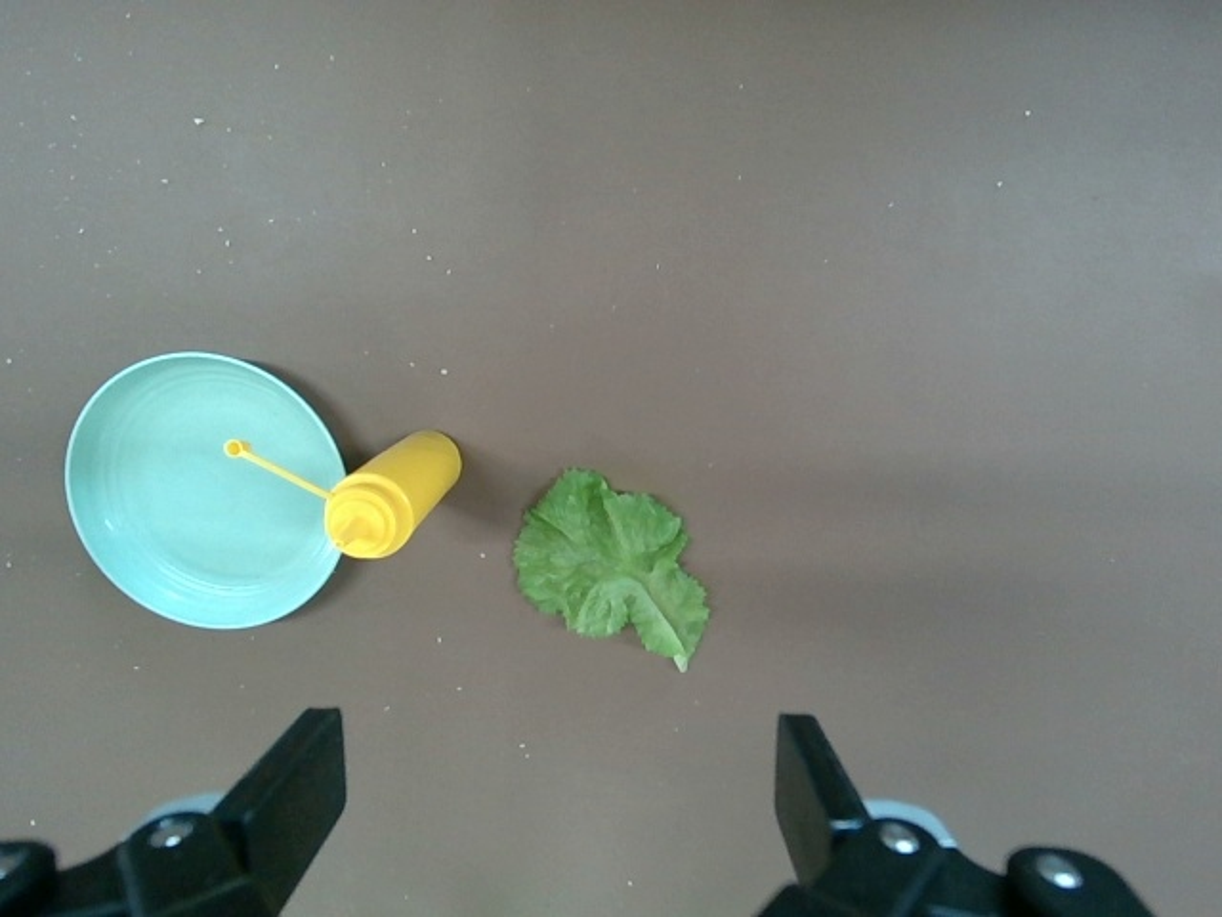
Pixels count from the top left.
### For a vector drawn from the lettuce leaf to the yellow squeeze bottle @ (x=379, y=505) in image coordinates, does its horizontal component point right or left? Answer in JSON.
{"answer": "left"}

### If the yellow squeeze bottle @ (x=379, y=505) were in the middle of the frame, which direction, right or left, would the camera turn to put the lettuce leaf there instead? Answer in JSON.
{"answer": "right"}

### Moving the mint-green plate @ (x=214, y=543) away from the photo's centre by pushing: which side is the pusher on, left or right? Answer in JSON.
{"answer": "right"}

